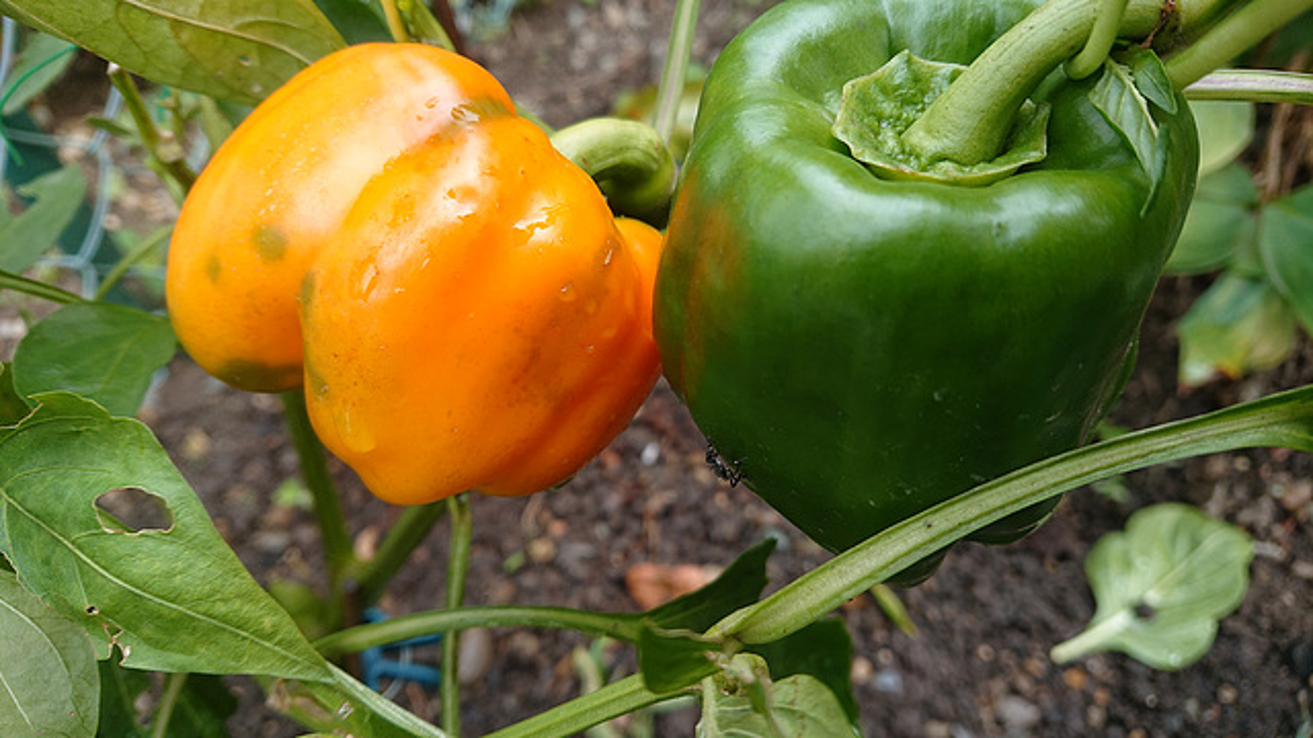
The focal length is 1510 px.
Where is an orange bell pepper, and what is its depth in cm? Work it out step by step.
Location: (417, 277)
Endpoints: (224, 146), (630, 417)
Apparent size = √((630 - 224)² + (417 - 146)²) = 488 px
Physical size ≈ 7.1 cm
Distance from the camera = focal length × physical size / apparent size = 1510 × 7.1 / 488 = 22.0 cm
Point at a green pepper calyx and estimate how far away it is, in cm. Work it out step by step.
Location: (905, 105)
Endpoints: (840, 105), (1045, 154)
Apparent size = √((1045 - 840)² + (154 - 105)²) = 211 px
Physical size ≈ 2.9 cm
Distance from the camera = focal length × physical size / apparent size = 1510 × 2.9 / 211 = 20.8 cm
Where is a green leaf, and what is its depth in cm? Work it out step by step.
Location: (1162, 587)
Endpoints: (1055, 661), (1236, 527)
Apparent size = √((1236 - 1055)² + (661 - 527)²) = 225 px
Physical size ≈ 5.5 cm
Distance from the camera = focal length × physical size / apparent size = 1510 × 5.5 / 225 = 36.9 cm
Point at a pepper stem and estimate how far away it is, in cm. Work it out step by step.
Location: (622, 162)
Endpoints: (571, 126), (669, 197)
Apparent size = √((669 - 571)² + (197 - 126)²) = 121 px
Physical size ≈ 1.9 cm
Distance from the camera = focal length × physical size / apparent size = 1510 × 1.9 / 121 = 23.7 cm
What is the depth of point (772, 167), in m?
0.198
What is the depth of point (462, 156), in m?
0.218
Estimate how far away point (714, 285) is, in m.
0.204
